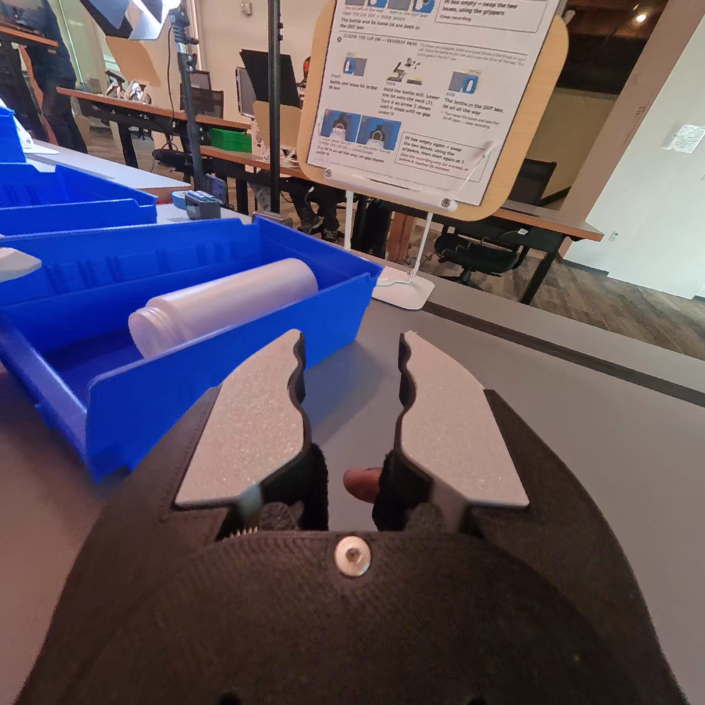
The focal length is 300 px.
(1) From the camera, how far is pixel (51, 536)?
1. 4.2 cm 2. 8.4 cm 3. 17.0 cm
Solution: 3
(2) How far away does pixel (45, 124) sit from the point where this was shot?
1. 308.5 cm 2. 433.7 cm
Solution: 1
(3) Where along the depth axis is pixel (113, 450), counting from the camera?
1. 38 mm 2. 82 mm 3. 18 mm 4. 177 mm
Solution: 4
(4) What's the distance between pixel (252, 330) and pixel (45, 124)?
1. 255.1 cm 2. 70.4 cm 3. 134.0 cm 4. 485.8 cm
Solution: 4
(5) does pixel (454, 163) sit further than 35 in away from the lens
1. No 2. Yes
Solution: 1
